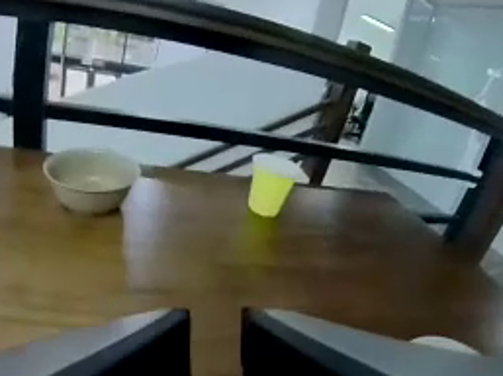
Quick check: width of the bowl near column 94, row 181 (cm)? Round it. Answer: Around 11 cm, I'd say.
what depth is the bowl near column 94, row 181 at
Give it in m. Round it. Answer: That's 0.41 m.
